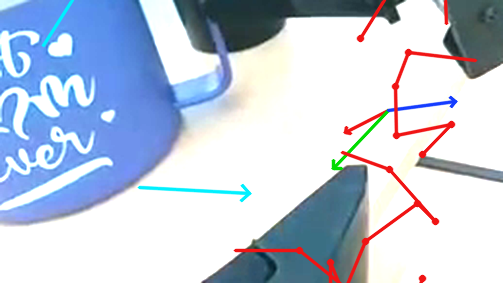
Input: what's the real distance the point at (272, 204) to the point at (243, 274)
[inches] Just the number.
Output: 7.3
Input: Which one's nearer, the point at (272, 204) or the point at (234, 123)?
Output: point at (272, 204)
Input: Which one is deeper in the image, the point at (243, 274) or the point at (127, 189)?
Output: point at (127, 189)
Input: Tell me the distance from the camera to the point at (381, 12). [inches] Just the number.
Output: 9.8
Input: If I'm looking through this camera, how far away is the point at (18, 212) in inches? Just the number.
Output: 10.9
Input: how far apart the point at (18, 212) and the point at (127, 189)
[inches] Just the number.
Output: 1.6
